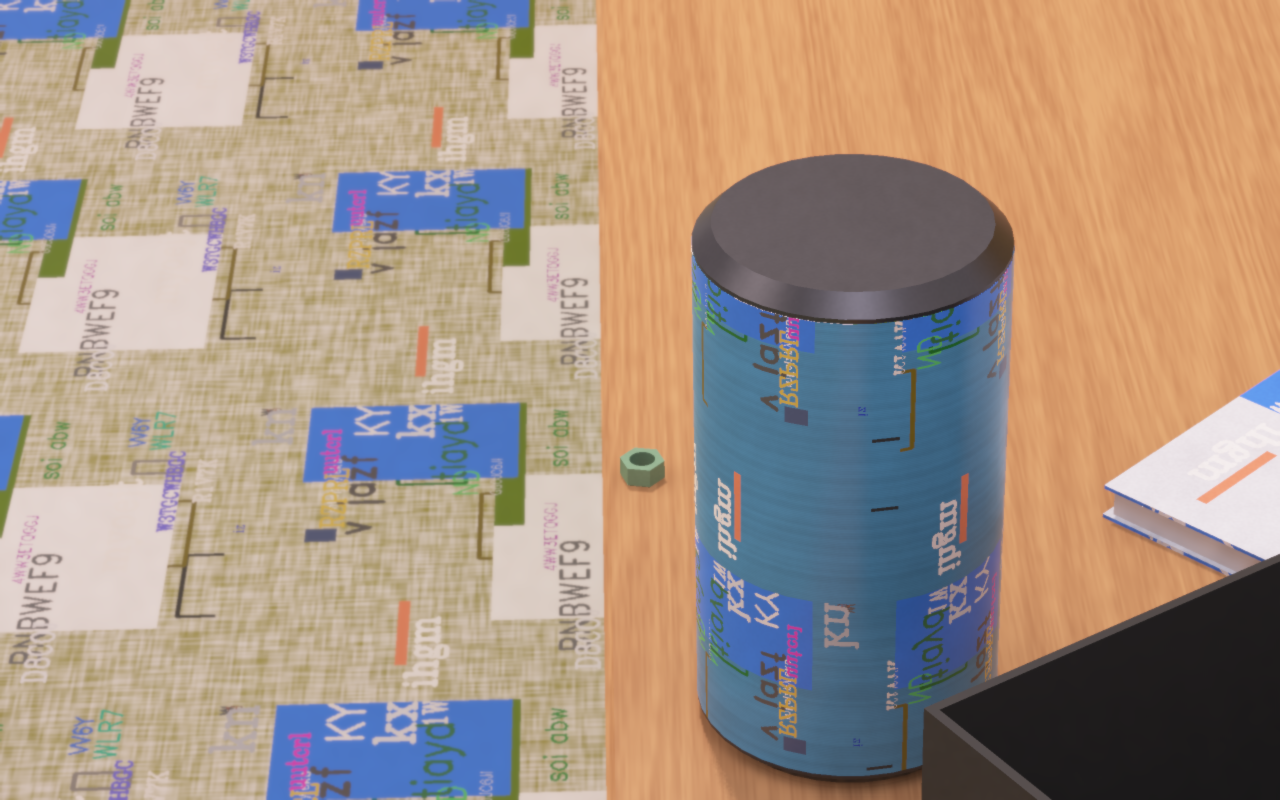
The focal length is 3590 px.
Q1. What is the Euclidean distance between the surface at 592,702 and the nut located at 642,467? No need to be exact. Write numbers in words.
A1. One hundred thirty-one centimetres

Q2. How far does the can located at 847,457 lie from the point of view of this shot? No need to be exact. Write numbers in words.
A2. Seventy-two centimetres

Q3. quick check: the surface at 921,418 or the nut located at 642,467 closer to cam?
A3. The surface at 921,418

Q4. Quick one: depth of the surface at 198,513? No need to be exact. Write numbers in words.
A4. Two hundred thirty-five centimetres

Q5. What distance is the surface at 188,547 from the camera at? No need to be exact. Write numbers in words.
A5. Two hundred thirty-two centimetres

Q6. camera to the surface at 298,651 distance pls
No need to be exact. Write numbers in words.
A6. Two hundred twenty-two centimetres

